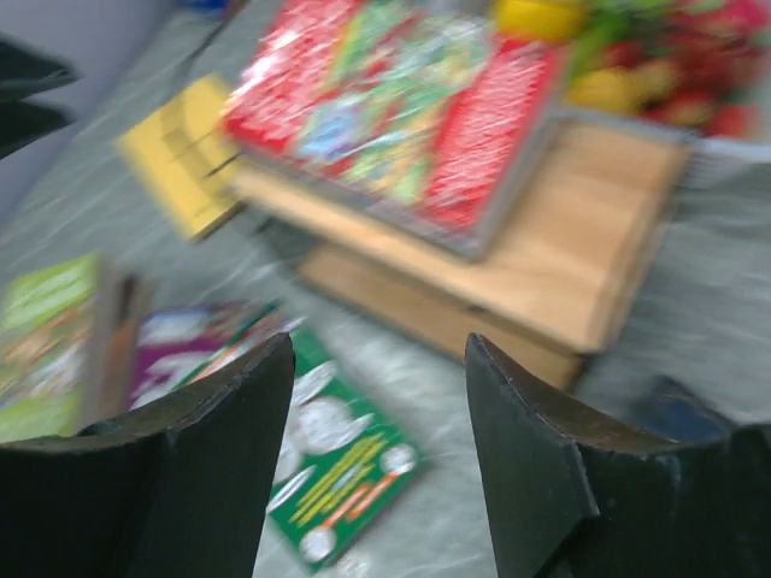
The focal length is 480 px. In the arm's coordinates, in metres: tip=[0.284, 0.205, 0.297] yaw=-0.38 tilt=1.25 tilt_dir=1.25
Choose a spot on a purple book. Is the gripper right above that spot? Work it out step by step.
Purple book: at (177, 340)
Where the gripper would land: (449, 427)
Gap right in the picture ≈ -0.265 m
Gap up in the picture ≈ 0.083 m
Picture right, in the arm's axes = (cos(yaw), sin(yaw)) = (cos(-0.38), sin(-0.38)) = (0.929, -0.371)
Picture up, in the arm's axes = (-sin(yaw), cos(yaw)) = (0.371, 0.929)
Move = gap right × picture right + gap up × picture up = -0.265 × (0.929, -0.371) + 0.083 × (0.371, 0.929) = (-0.215, 0.175) m
New position = tip + move = (0.284, 0.205) + (-0.215, 0.175) = (0.069, 0.380) m
Distance to move = √((-0.215)² + 0.175²) = 0.277 m
Lined up (within 0.02 m)? 0.277 ≥ 0.02, so no
